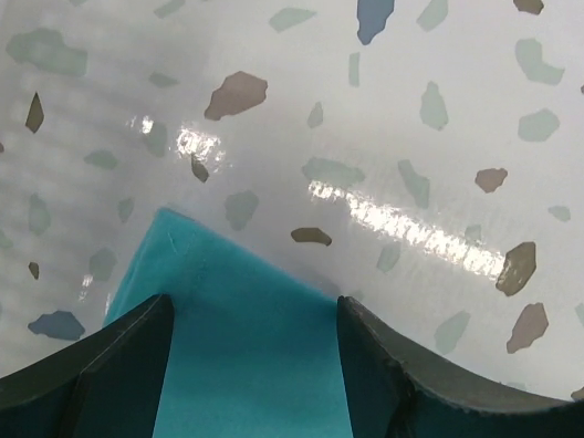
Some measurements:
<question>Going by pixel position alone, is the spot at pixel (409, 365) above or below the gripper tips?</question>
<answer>below</answer>
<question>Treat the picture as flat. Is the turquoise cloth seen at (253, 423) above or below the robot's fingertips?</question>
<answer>below</answer>
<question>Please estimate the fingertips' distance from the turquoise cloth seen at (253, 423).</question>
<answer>4.8 cm</answer>
